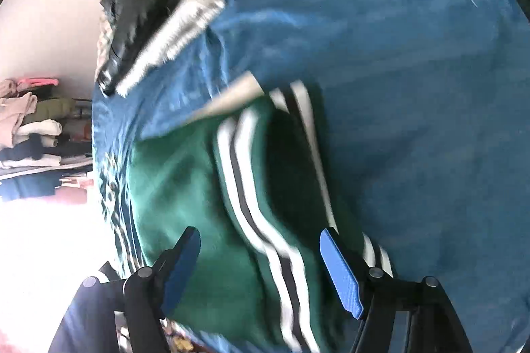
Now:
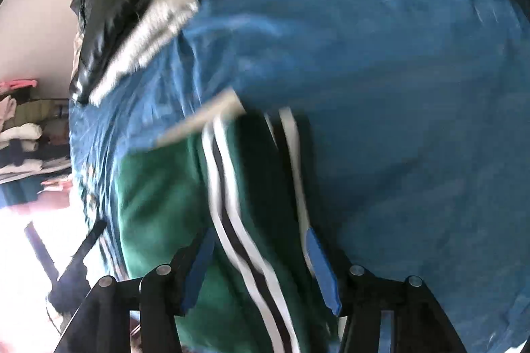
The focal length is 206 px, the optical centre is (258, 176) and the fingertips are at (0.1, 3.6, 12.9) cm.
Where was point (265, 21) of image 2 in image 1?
[286, 14]
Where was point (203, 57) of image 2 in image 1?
[231, 47]
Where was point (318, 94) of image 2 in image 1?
[333, 74]
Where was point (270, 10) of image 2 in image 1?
[289, 6]
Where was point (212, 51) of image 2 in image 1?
[238, 41]
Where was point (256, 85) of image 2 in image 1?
[276, 69]
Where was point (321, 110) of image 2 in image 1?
[334, 87]
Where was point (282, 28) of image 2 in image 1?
[300, 20]
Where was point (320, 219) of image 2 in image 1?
[339, 193]
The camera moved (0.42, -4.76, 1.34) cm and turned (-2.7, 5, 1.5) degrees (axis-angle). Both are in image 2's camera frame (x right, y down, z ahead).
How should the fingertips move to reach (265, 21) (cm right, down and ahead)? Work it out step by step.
Same point in image 1: (286, 14)
Lens distortion: too large to triangulate
Depth by eye ~ 20.7 cm
Right of the camera ~ 0.9 cm
Down from the camera ~ -19.8 cm
Offset = (right, down, depth) - fingertips = (0.9, -19.8, 20.7) - (0.1, 3.6, 12.9) = (0.8, -23.4, 7.8) cm
Is that point where the fingertips would close? no
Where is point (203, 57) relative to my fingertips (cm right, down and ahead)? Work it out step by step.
Same point in image 1: (231, 47)
Lens distortion: too large to triangulate
Depth by eye ~ 25.5 cm
Right of the camera ~ -7.9 cm
Down from the camera ~ -17.2 cm
Offset = (right, down, depth) - fingertips = (-7.9, -17.2, 25.5) - (0.1, 3.6, 12.9) = (-8.0, -20.8, 12.6) cm
Is that point where the fingertips would close? no
